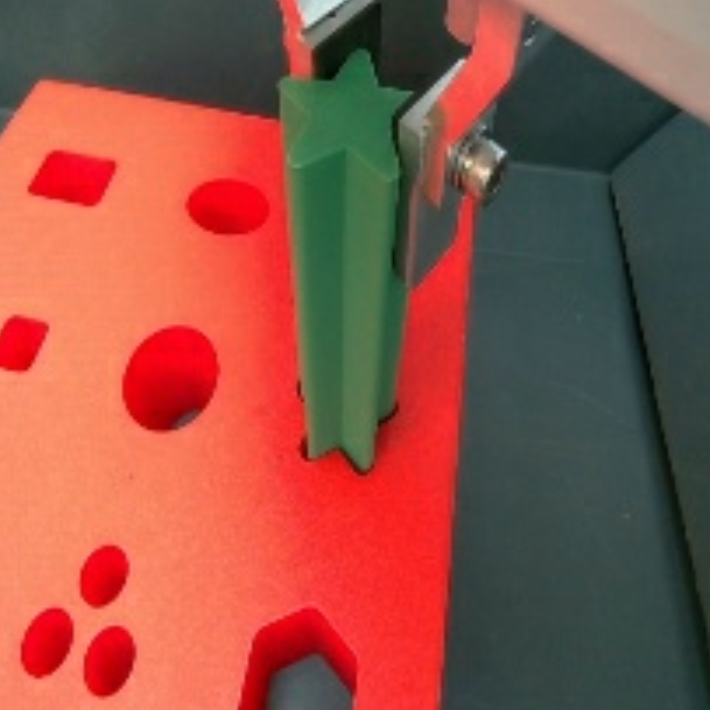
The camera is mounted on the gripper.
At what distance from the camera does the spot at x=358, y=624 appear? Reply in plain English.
The range from the camera to the spot at x=358, y=624 is 0.172 m.
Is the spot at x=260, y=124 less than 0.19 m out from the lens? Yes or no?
no
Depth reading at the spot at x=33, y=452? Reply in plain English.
The camera is separated from the spot at x=33, y=452 by 0.194 m.
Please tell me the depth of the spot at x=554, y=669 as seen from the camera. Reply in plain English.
The spot at x=554, y=669 is at a depth of 0.221 m.
